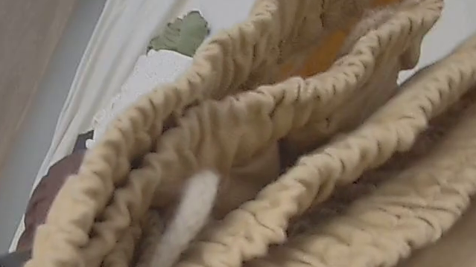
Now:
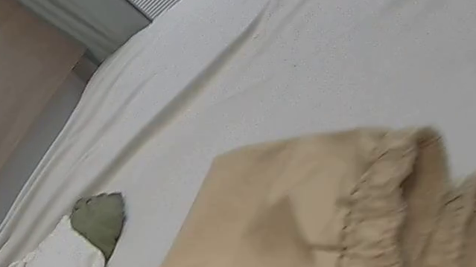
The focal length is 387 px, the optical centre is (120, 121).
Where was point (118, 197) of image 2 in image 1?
[196, 14]
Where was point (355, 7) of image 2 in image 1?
out of view
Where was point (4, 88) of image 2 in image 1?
out of view
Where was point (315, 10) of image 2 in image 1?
out of view
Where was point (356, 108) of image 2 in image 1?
out of view
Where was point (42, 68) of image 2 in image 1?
out of view
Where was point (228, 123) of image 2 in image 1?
out of view
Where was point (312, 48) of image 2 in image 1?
out of view
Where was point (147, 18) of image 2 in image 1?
out of view
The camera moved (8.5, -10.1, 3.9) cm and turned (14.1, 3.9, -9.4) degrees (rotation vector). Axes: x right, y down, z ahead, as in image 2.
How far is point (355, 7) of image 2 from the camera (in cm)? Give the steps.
In image 1: out of view, so can't triangulate
Depth: about 35.1 cm
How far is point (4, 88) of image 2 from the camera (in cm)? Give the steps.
In image 1: out of view, so can't triangulate
Depth: about 120.9 cm
